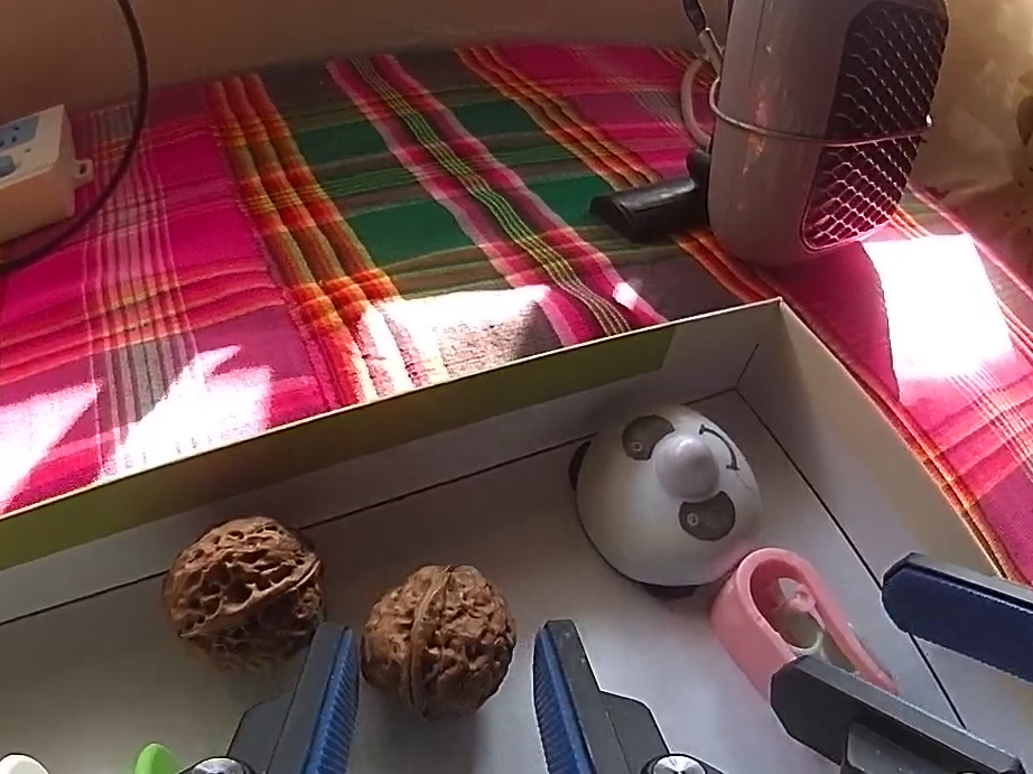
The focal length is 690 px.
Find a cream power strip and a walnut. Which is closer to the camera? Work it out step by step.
Cream power strip: pixel (9, 183), depth ≈ 21.1 cm
Walnut: pixel (439, 637), depth ≈ 11.7 cm
Compare the depths: 11.7 < 21.1
Closer: walnut
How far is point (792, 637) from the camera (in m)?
0.130
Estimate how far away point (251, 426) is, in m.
0.173
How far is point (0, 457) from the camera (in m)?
0.162
